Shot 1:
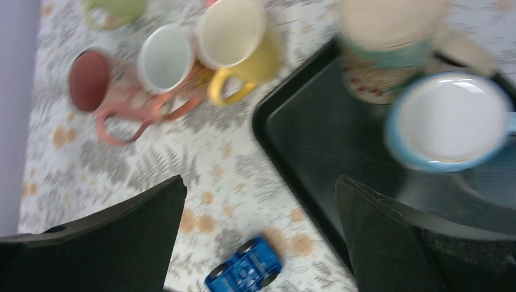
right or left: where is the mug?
right

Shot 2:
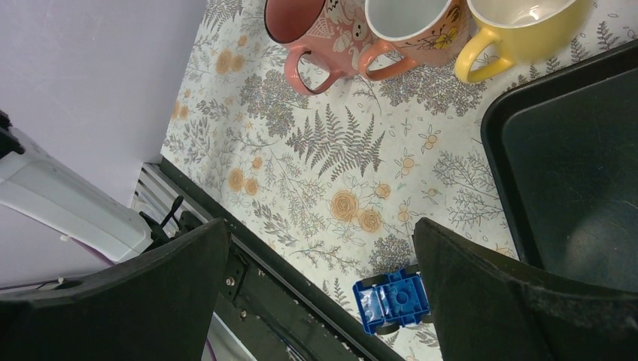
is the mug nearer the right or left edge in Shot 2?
right

